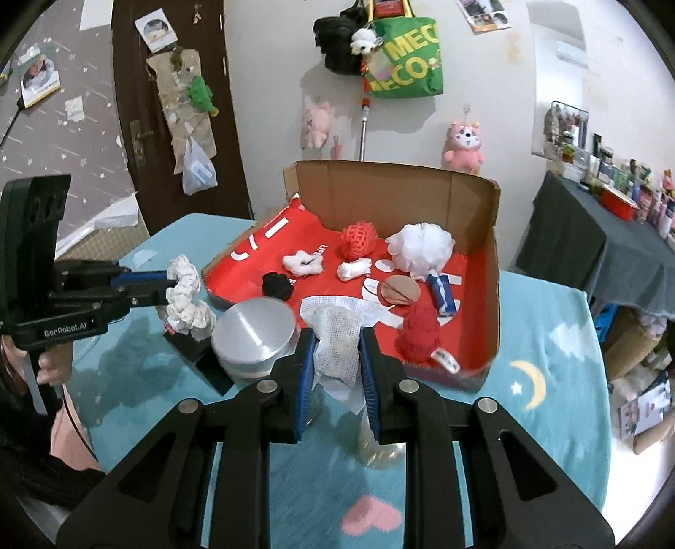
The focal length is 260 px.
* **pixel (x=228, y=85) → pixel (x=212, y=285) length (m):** 1.670
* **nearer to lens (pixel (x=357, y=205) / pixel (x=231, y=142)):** pixel (x=357, y=205)
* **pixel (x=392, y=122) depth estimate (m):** 1.105
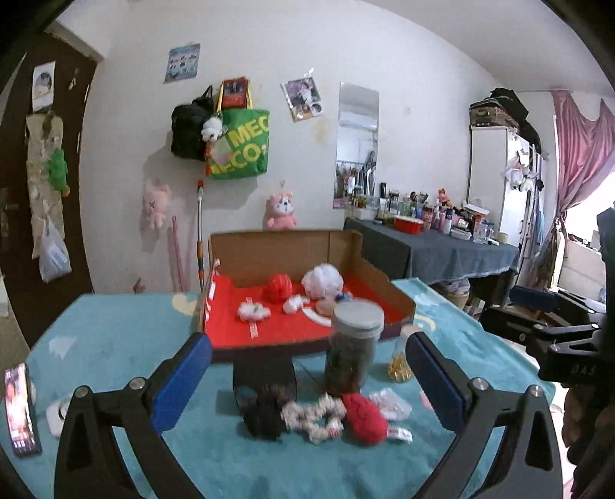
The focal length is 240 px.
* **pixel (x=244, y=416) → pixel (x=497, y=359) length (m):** 0.440
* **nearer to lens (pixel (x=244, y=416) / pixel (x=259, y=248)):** pixel (x=244, y=416)
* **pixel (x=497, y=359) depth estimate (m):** 0.312
